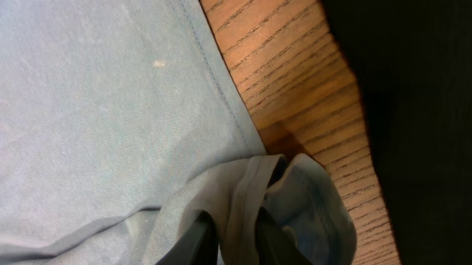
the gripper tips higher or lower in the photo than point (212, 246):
higher
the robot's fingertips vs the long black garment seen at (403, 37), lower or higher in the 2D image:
lower
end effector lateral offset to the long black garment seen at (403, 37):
2.9 inches to the right
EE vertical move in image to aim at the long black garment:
up
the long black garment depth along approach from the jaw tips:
1.6 inches
